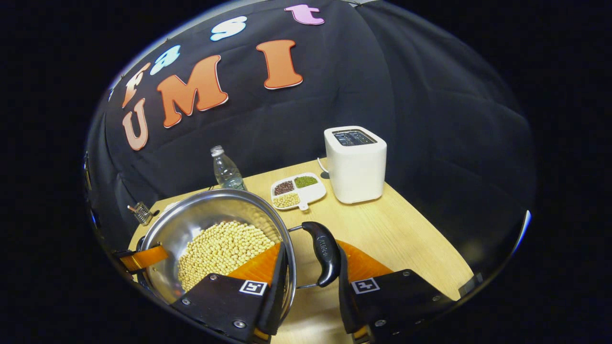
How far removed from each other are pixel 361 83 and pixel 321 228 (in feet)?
2.457

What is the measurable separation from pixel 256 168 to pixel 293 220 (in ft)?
1.414

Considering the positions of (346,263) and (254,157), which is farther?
(254,157)

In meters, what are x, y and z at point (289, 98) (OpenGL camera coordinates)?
(-0.073, 0.376, -0.574)

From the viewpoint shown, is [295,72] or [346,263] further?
[295,72]

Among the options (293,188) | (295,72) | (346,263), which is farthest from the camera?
(295,72)

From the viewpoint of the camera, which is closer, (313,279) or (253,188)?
(313,279)

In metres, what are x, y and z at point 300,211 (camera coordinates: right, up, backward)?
(-0.014, -0.103, -0.378)

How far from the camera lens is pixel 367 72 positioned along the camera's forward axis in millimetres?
540

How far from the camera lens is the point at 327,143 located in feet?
1.230

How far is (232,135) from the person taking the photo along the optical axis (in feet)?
1.953

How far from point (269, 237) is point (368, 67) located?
2.829ft

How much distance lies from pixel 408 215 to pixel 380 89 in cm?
68.4

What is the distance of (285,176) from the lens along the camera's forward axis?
55.8 cm

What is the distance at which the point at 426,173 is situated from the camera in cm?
56.5

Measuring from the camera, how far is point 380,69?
52.7 centimetres

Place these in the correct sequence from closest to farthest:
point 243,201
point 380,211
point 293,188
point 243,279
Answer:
point 243,279, point 243,201, point 380,211, point 293,188

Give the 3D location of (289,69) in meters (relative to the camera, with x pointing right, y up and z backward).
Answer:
(-0.073, 0.514, -0.499)

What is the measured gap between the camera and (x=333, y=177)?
1.316 ft

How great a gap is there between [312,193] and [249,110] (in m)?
0.473

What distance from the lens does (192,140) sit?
542 mm

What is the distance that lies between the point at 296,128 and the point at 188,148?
0.528 meters

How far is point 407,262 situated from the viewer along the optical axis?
0.186m
